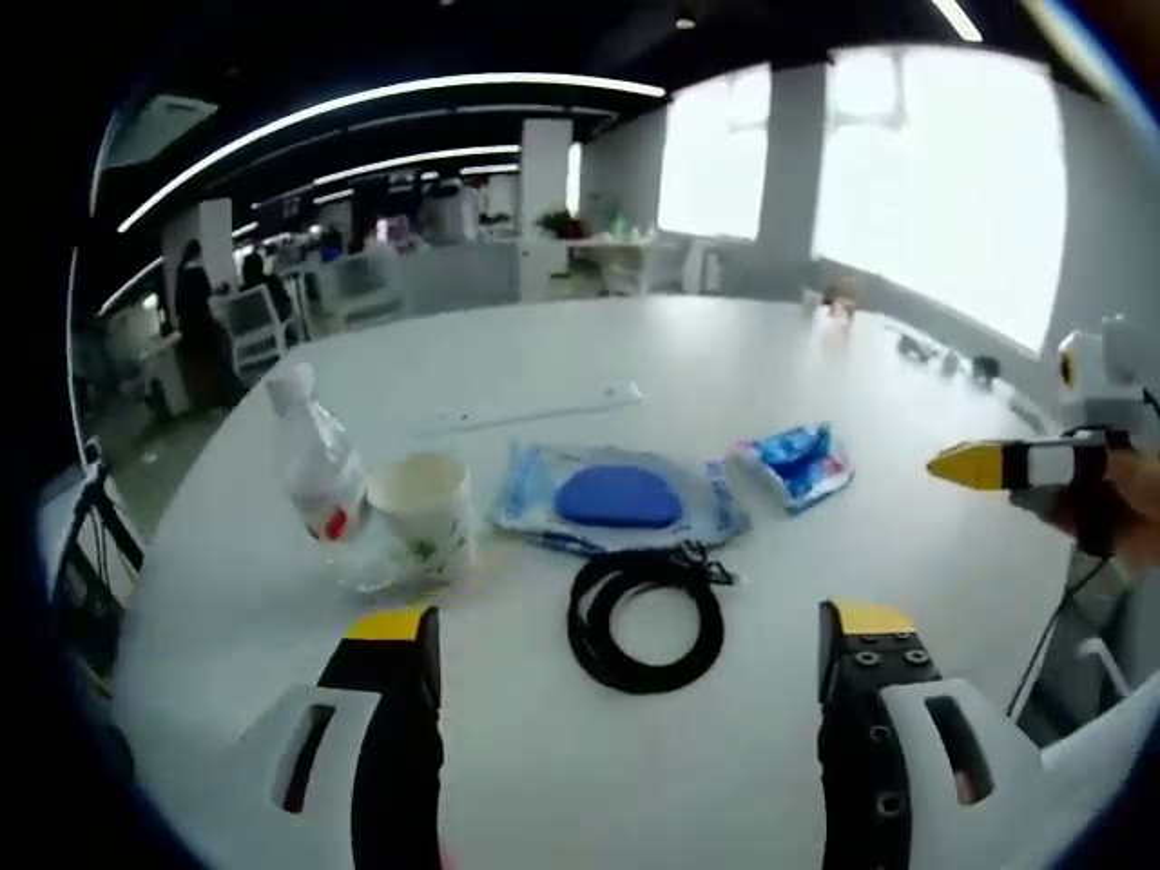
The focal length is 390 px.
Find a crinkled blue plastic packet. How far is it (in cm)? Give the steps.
Location: (530, 502)
Edges: (498, 495), (742, 509)
Apparent span = sqrt((742 - 498)**2 + (509 - 495)**2) = 244 px
Real span ~ 20.9 cm
Depth = focal length * real span / apparent span = 390 * 20.9 / 244 = 33.4 cm
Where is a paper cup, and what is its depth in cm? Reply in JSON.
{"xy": [421, 493], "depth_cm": 24.1}
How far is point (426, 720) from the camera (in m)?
0.065
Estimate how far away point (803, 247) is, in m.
2.250
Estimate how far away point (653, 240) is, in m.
2.686
